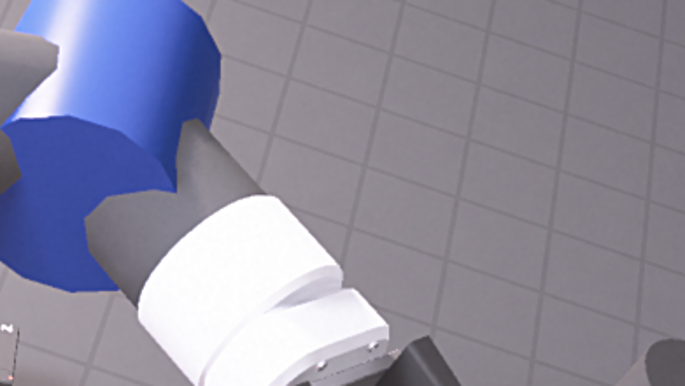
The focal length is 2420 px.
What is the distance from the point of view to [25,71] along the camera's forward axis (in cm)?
90.1

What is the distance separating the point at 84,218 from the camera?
91.5 cm

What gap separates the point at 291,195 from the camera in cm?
137.5

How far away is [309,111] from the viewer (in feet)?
4.71

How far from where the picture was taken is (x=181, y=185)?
903mm
